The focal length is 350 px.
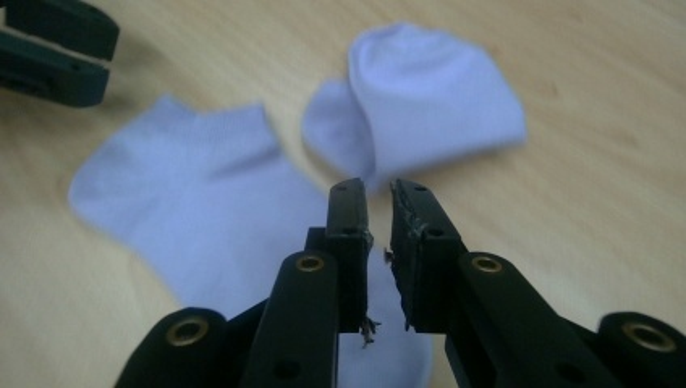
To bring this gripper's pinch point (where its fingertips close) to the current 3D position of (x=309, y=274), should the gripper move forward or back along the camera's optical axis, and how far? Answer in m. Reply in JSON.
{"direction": "back", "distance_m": 0.048}

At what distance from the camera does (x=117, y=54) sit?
203mm

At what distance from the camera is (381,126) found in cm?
15.5

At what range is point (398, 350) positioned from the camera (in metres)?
0.148

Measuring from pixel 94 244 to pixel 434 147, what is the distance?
0.531 feet

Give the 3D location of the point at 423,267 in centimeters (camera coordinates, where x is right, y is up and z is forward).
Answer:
(1.6, -1.5, 7.2)

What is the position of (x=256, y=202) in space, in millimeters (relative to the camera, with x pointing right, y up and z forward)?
(-41, -4, 168)

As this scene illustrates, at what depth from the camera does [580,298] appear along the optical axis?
16.2 cm

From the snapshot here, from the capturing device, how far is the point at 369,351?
14.8 cm

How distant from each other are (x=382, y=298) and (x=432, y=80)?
0.112 meters

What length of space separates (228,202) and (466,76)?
137 millimetres

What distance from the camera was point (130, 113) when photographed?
189mm

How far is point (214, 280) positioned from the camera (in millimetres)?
156

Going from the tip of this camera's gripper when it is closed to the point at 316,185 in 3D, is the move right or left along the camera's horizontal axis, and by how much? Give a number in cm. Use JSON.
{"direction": "left", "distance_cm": 2.2}

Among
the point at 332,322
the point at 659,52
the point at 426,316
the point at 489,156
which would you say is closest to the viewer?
the point at 332,322

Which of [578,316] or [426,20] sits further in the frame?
[426,20]

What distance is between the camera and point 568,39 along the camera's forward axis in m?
0.220

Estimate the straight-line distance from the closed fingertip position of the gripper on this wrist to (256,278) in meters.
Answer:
0.071

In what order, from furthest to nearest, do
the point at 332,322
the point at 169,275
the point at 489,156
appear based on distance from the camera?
the point at 489,156 → the point at 169,275 → the point at 332,322

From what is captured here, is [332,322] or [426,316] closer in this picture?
[332,322]

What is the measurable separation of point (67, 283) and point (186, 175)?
69 mm

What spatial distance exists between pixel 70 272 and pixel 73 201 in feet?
0.110

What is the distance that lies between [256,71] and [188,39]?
0.048 metres

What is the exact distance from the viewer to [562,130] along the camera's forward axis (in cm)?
19.5

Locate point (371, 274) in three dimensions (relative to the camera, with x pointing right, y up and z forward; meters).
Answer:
(0.013, -0.037, 0.161)

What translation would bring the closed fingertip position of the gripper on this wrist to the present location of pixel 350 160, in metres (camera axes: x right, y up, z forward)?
(-0.005, 0.023, 0.064)
